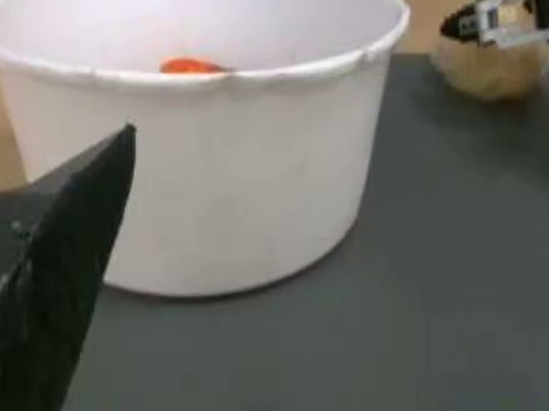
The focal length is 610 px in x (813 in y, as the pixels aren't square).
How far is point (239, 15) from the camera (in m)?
0.433
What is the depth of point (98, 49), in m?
0.395
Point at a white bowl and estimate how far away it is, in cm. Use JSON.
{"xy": [254, 152], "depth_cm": 26.0}
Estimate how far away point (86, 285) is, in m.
0.108
